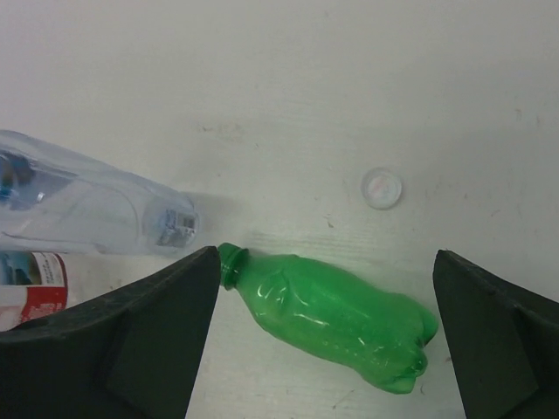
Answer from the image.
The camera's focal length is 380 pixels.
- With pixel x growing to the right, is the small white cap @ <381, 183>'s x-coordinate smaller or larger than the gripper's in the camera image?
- Larger.
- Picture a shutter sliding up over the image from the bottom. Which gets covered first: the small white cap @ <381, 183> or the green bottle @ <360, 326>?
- The green bottle.
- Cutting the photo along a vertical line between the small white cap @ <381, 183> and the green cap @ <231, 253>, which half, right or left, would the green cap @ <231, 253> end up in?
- Left.
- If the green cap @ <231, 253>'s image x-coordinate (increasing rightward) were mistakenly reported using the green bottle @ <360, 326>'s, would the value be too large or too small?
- Too large.
